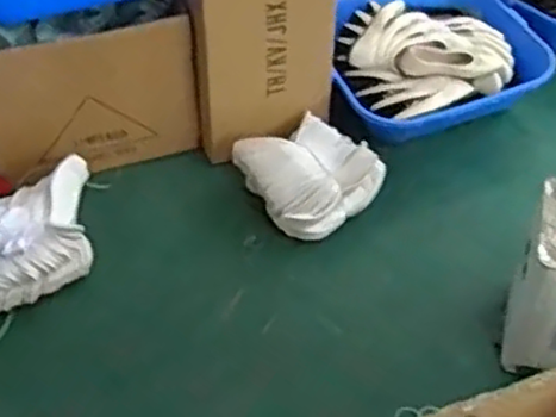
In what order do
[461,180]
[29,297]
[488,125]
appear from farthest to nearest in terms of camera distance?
[488,125], [461,180], [29,297]

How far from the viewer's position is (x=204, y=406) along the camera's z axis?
1.696 meters

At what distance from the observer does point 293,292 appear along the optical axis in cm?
182.3

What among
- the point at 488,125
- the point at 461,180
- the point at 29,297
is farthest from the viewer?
the point at 488,125

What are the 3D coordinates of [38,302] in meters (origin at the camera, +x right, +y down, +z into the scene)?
(-0.512, 0.199, 1.787)

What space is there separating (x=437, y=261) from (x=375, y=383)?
33.1 cm

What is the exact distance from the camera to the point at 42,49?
1819 millimetres

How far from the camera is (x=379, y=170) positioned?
6.303ft

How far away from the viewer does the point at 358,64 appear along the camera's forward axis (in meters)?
2.102

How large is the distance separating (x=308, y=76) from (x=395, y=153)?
310 millimetres

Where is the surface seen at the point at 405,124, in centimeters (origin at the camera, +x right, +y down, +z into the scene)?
(32.5, -21.4, 207.0)

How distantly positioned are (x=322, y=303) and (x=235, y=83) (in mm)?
560

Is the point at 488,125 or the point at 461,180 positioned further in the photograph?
the point at 488,125

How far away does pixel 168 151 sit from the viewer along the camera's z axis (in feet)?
6.845

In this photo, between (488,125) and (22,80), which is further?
(488,125)

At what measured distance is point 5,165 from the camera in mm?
1974

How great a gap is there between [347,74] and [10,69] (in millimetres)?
834

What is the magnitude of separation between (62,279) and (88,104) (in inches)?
16.66

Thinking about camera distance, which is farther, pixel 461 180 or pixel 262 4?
pixel 461 180

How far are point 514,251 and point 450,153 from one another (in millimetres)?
374

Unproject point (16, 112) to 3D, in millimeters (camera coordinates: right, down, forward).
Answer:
(-601, -221, 1901)

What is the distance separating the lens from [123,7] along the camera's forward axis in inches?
74.79

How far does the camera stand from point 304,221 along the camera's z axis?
185.3 cm
